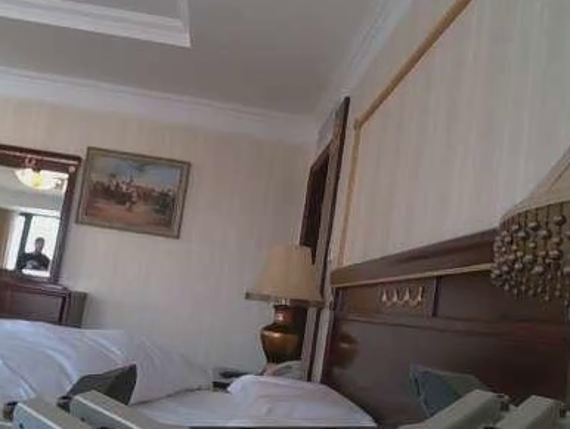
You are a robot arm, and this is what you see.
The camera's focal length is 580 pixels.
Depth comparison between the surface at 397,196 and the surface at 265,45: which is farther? The surface at 265,45.
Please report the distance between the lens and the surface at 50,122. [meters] 4.36 metres.
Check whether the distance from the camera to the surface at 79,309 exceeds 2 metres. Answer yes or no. Yes.
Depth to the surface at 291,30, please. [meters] 3.26 metres.
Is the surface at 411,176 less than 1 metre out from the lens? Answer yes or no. No.
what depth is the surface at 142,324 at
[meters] 4.21 metres.
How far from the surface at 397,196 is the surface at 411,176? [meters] 0.12 metres.
